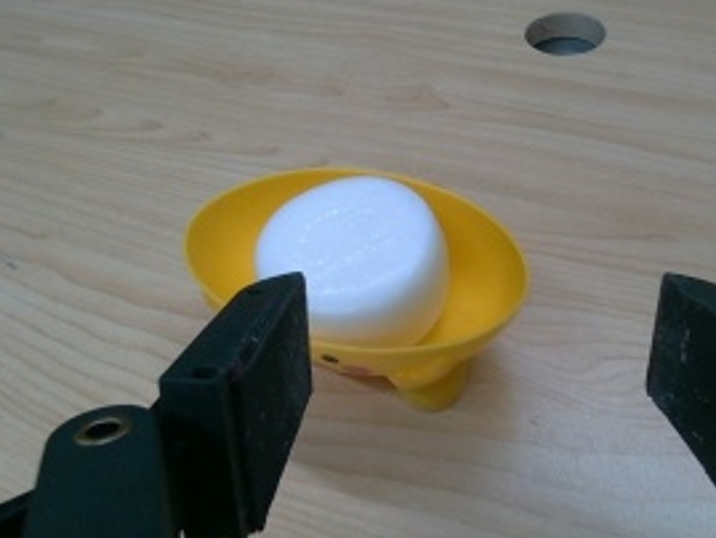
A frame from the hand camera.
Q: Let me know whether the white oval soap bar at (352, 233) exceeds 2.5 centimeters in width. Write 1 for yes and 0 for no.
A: 1
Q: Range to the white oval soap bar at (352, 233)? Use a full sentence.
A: In camera coordinates, the white oval soap bar at (352, 233) has a depth of 194 millimeters.
